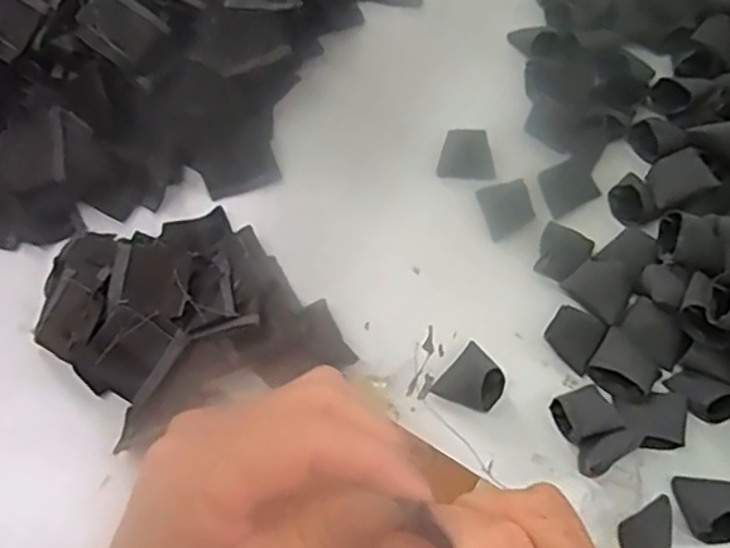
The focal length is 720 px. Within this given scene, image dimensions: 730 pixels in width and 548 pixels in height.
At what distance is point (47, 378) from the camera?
1.497ft

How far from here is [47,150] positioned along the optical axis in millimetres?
501

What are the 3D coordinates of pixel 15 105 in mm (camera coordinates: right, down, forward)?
(-248, -120, 509)

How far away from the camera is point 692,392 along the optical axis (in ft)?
1.481

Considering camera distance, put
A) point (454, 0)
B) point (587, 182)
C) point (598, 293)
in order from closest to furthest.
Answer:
point (598, 293) < point (587, 182) < point (454, 0)

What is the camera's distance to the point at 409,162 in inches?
21.48

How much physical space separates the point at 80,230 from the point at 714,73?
0.501m

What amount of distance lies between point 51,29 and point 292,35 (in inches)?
6.63

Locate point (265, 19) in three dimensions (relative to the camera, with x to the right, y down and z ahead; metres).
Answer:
(-0.071, -0.181, 0.512)

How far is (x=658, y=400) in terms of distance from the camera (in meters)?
0.449

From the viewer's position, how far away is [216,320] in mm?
459

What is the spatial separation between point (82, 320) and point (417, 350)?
213mm

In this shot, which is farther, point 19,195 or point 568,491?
point 19,195

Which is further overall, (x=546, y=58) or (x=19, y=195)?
(x=546, y=58)

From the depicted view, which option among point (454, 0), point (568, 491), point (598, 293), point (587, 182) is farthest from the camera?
point (454, 0)

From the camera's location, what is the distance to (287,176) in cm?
53.6

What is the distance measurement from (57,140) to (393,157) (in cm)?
24.2

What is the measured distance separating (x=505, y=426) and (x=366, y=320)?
113mm

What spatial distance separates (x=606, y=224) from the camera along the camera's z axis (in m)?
0.516

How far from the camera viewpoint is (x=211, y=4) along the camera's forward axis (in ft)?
1.705

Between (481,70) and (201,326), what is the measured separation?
1.031 feet

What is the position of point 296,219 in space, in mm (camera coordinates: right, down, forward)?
(-50, -40, 518)

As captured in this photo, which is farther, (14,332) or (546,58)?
(546,58)
